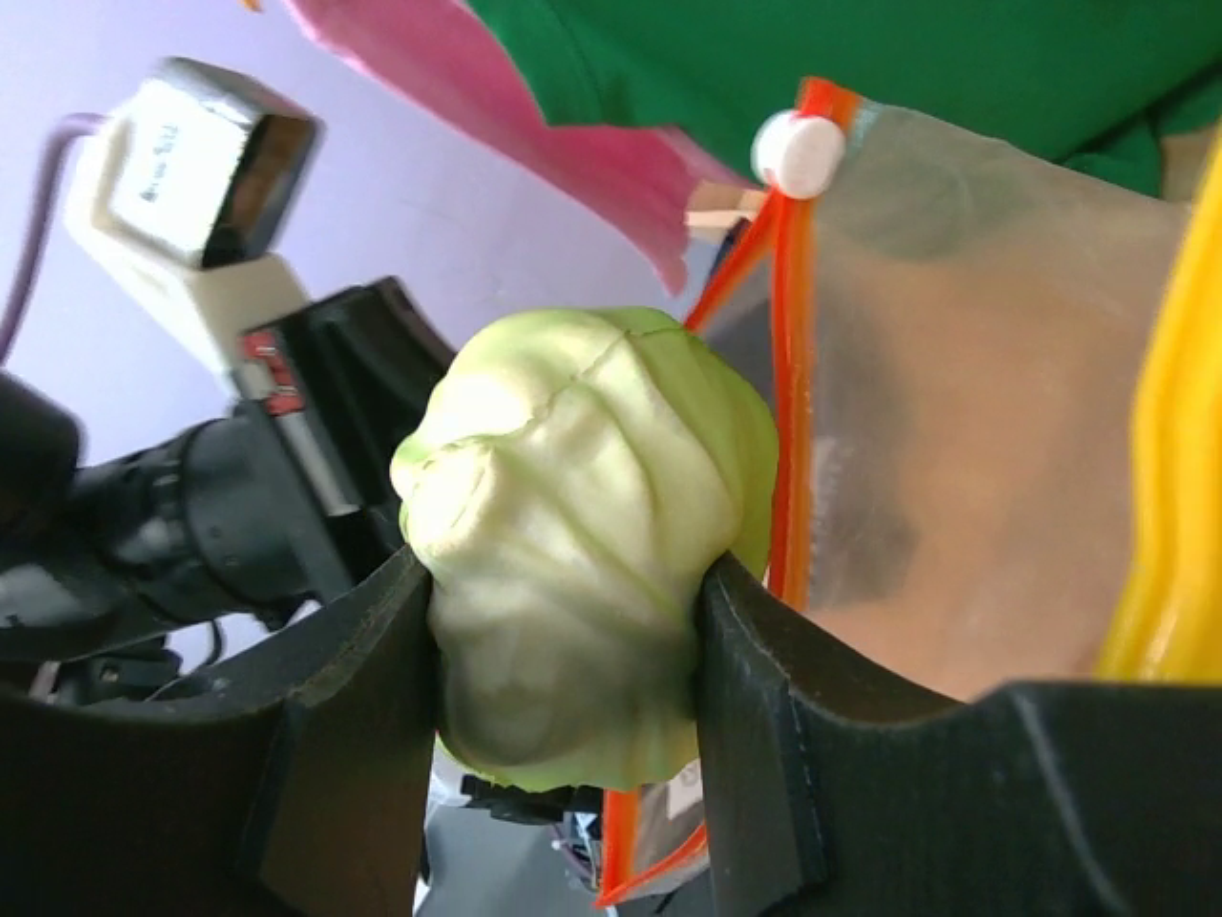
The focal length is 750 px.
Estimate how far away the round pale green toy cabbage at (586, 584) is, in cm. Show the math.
Physical span ~ 7.8 cm
Opposite edges: (581, 311), (591, 785)
Span in pixels = sqrt((591 - 581)**2 + (785 - 311)**2) = 474 px
Depth = focal length * physical span / span in pixels = 750 * 7.8 / 474 = 12.3 cm
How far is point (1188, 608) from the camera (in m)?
0.109
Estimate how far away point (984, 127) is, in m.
0.344
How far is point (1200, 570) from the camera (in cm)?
10.9
